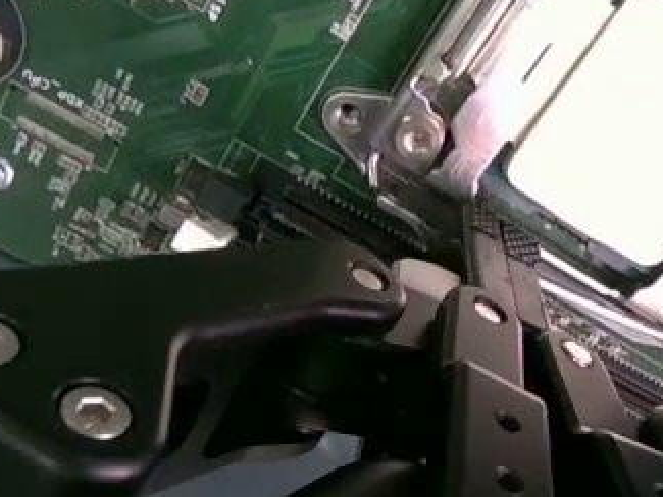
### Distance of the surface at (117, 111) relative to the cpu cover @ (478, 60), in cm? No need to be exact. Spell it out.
Seven centimetres.

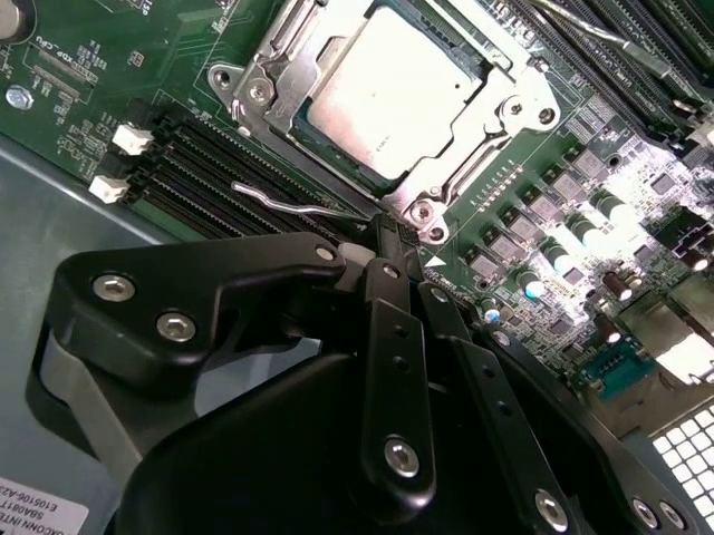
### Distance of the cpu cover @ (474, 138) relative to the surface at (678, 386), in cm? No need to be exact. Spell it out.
Thirteen centimetres.

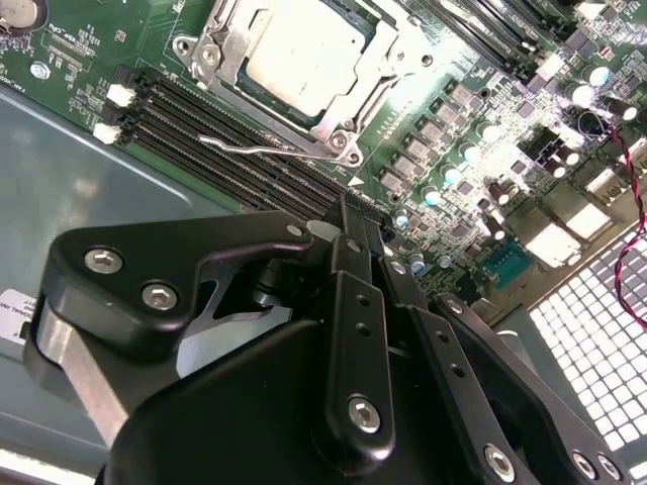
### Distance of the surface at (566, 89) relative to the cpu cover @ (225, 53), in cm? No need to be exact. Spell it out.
Sixteen centimetres.

